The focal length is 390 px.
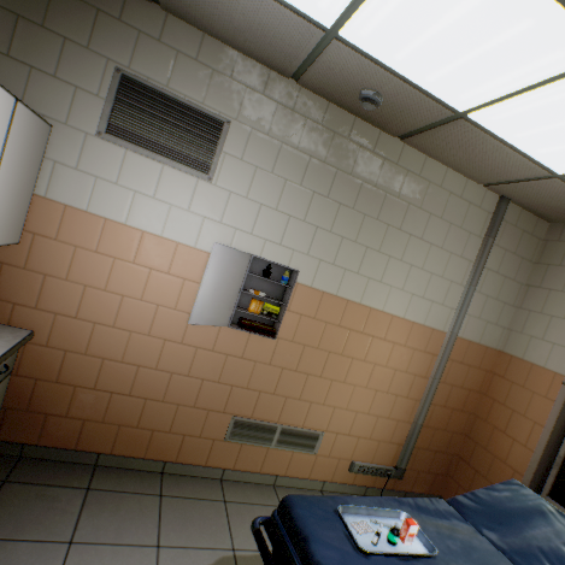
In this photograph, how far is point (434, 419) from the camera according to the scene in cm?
387

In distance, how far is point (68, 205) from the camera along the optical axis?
2.79 m

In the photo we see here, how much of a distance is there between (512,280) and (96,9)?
4.16 metres

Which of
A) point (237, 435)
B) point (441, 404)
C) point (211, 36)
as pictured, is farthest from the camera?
point (441, 404)

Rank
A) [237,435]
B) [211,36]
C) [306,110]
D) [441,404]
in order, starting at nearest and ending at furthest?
[211,36], [306,110], [237,435], [441,404]

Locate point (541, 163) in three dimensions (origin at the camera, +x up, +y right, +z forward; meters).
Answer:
(0.87, 1.91, 2.75)

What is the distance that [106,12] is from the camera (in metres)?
2.70

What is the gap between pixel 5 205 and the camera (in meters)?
2.32

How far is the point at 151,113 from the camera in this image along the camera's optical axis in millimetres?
2829

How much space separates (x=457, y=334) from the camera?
3731 mm

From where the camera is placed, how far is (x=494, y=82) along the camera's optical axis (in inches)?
82.9

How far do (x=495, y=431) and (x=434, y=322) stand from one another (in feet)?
4.30

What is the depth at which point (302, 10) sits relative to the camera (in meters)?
2.18

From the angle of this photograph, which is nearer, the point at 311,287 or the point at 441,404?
the point at 311,287

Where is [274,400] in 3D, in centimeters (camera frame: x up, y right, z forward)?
(-106, -7, 337)

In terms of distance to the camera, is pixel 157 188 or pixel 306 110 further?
pixel 306 110

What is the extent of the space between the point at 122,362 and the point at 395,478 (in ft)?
9.63

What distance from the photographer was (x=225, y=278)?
9.23ft

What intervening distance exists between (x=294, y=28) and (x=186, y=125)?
0.99 meters

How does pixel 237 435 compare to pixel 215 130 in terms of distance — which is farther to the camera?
pixel 237 435

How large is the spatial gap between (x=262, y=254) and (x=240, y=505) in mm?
2044

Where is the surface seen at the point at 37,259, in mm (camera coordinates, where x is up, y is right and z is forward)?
(143, -1649, 2784)

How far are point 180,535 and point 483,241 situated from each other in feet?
11.8
